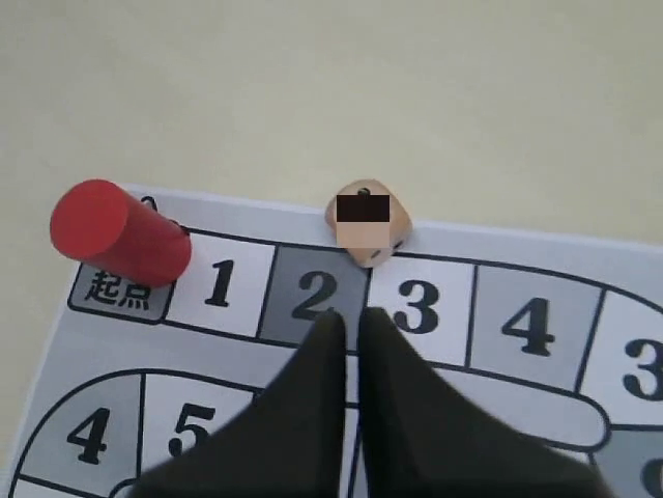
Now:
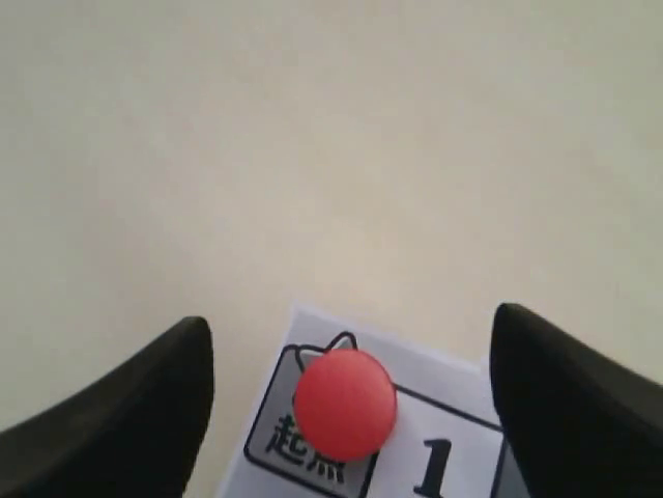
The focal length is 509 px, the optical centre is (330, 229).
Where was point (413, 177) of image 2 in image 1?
[203, 59]
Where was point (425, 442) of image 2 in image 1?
[213, 266]
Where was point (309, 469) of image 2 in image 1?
[120, 305]
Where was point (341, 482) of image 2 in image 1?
[146, 309]
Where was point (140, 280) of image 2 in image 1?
out of view
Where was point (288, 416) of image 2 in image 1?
[102, 271]
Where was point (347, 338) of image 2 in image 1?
[148, 201]
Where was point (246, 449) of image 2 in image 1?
[69, 302]
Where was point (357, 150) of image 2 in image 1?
[155, 46]
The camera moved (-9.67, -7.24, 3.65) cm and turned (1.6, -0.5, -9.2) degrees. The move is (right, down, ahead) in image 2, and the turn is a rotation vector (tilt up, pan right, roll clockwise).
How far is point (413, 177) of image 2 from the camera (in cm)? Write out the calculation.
In image 1: (203, 59)
Lens distortion: small
Corrected for the turn = (203, 59) rotated by (-1.6, 0.5, 9.2) degrees = (236, 57)
Shift in x = 236 - 413 = -177 px
Pixels from centre = 236 - 330 = -94 px
Depth = (focal length * move right - pixels from centre * move ahead) / shift = (509 * (-9.67) - (-94) * 3.65) / (-177) = (-4922.03 - (-343.1)) / (-177) = -4578.93 / (-177) = 25.9 cm
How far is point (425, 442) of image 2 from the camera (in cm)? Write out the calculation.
In image 1: (213, 266)
Lens distortion: small
Corrected for the turn = (213, 266) rotated by (-1.6, 0.5, 9.2) degrees = (212, 261)
Shift in x = 212 - 425 = -213 px
Pixels from centre = 212 - 330 = -118 px
Depth = (focal length * move right - pixels from centre * move ahead) / shift = (509 * (-9.67) - (-118) * 3.65) / (-213) = (-4922.03 - (-430.7)) / (-213) = -4491.33 / (-213) = 21.1 cm
